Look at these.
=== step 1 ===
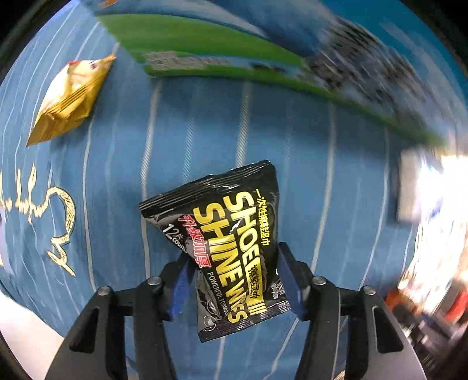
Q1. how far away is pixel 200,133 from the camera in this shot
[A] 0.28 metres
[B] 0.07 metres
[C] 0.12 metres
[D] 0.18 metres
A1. C

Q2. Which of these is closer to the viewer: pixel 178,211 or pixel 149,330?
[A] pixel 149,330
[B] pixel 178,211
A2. A

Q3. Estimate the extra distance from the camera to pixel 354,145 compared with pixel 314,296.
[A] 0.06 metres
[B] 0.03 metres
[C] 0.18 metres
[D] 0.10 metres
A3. A

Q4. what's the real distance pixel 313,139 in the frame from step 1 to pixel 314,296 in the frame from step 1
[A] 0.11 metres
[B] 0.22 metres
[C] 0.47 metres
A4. A

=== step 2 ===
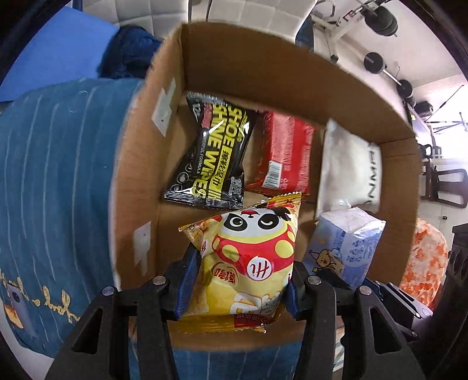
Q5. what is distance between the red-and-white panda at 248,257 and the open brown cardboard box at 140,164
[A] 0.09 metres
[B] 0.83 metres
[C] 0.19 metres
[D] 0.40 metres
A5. A

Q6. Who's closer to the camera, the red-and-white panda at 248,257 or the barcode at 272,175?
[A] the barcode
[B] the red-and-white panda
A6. B

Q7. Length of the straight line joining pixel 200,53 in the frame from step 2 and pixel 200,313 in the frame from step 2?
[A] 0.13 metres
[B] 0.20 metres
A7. B

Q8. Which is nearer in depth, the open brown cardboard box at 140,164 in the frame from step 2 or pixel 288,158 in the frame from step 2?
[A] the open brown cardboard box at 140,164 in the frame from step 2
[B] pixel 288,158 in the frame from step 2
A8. A

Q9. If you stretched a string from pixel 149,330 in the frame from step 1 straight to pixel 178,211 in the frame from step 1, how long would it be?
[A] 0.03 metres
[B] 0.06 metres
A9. B

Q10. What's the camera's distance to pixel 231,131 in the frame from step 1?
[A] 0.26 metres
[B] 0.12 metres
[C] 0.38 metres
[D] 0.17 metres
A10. B

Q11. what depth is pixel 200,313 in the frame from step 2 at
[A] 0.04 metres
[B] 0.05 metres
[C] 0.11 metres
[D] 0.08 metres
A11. D

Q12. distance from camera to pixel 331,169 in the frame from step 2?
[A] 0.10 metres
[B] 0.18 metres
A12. B

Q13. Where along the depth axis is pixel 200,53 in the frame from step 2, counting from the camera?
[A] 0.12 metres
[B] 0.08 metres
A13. A

